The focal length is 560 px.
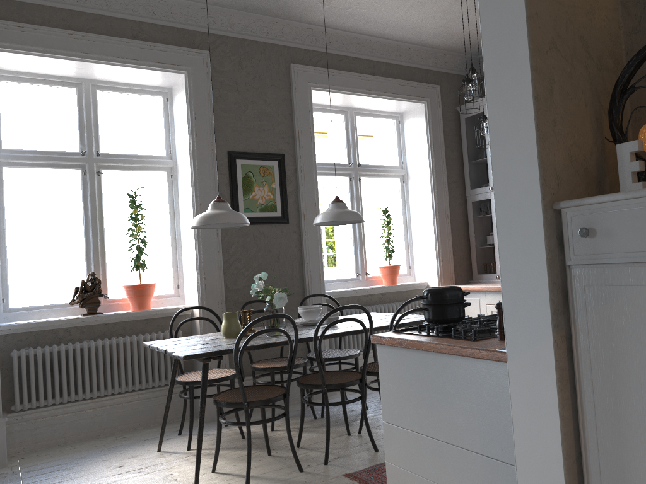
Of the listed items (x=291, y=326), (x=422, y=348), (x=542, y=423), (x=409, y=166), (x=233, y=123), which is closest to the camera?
(x=542, y=423)

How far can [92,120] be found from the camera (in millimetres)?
4439

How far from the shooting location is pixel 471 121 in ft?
19.3

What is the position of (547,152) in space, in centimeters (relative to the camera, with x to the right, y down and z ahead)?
(56, -25, 157)

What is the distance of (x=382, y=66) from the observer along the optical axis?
5.58 metres

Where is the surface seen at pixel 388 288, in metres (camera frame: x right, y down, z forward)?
(0.42, 0.47, 5.63)

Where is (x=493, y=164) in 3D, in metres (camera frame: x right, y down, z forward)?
(0.44, -0.23, 1.69)

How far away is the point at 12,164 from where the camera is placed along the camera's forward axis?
414cm

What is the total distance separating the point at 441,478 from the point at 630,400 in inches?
33.6

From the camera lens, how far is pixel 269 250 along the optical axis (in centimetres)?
478

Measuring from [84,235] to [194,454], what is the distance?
6.37 feet

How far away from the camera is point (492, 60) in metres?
1.68

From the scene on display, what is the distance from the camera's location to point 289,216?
4.90 meters

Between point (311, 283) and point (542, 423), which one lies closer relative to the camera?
point (542, 423)

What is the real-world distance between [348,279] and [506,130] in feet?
13.4

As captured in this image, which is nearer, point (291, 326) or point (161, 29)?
point (291, 326)

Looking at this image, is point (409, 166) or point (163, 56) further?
point (409, 166)

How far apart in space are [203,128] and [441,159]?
2547mm

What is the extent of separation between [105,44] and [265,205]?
5.64 feet

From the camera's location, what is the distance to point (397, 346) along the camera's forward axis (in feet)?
7.22

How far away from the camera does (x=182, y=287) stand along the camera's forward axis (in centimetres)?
473

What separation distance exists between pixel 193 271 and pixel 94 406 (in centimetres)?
122

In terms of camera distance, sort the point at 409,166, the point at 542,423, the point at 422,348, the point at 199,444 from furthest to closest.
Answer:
the point at 409,166
the point at 199,444
the point at 422,348
the point at 542,423
